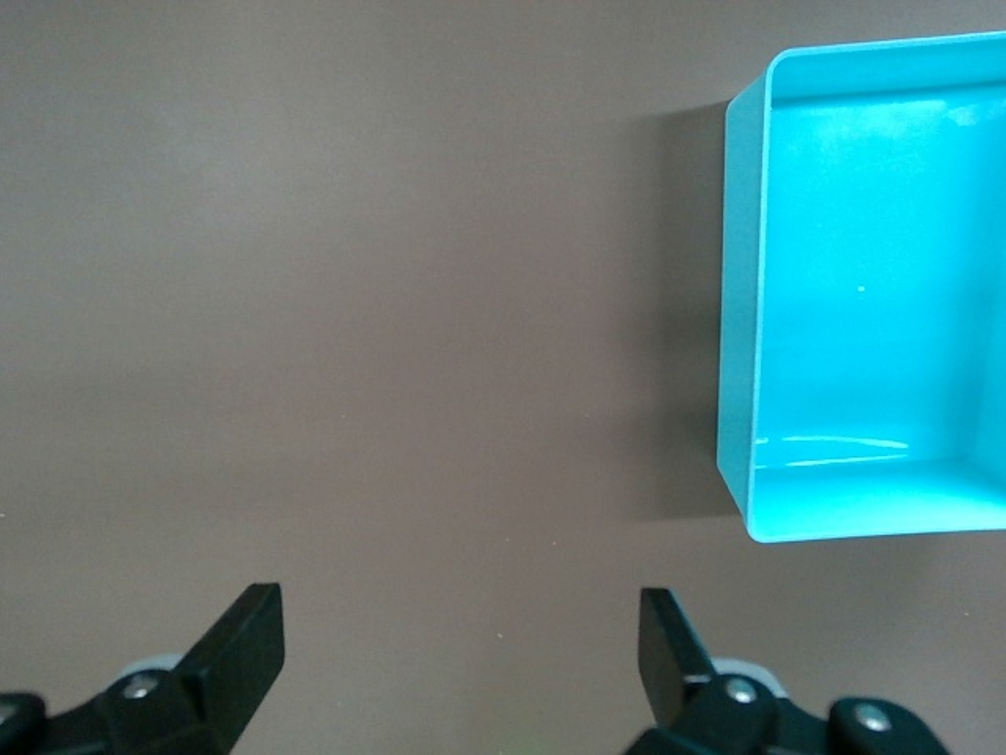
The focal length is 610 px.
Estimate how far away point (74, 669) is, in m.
0.59
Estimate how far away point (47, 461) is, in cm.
53.4
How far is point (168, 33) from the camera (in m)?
0.44
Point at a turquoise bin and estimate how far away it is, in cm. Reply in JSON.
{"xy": [865, 326], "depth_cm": 49.0}
